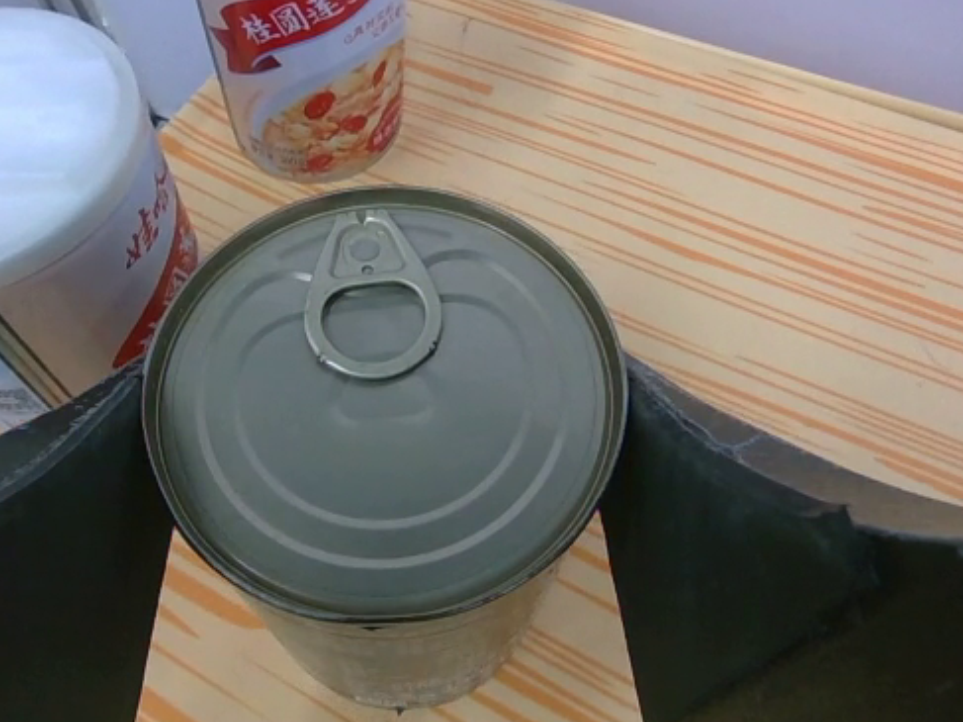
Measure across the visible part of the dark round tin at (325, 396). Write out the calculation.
Actual size ≈ 6.9 cm
Opposite edges: (173, 308), (574, 541)
Size in pixels = √((574 − 173)² + (541 − 308)²) = 464 px
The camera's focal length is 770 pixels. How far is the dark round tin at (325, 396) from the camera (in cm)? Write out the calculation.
Depth = focal length × actual size / size in pixels = 770 × 6.9 / 464 = 11.5 cm
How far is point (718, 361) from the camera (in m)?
0.226
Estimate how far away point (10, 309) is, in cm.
13.2
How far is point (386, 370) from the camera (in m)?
0.114
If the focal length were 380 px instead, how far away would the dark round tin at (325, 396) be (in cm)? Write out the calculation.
Depth = focal length × actual size / size in pixels = 380 × 6.9 / 464 = 5.7 cm
